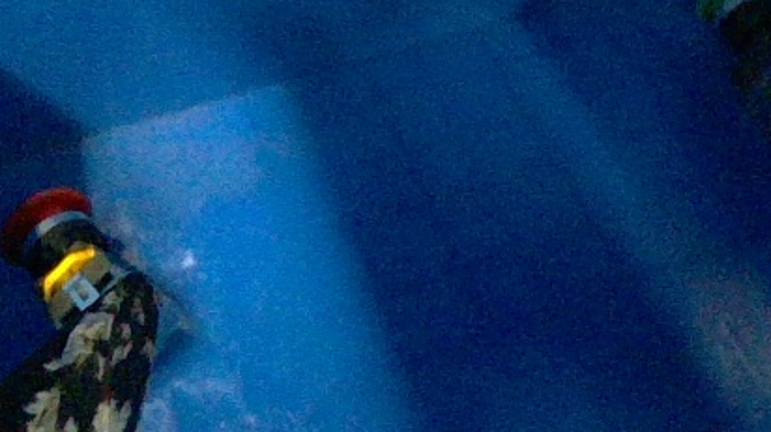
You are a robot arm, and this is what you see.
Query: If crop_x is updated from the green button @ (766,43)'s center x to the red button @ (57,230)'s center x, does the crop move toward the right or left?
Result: left
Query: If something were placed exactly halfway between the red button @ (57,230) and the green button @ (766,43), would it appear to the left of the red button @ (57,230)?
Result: no
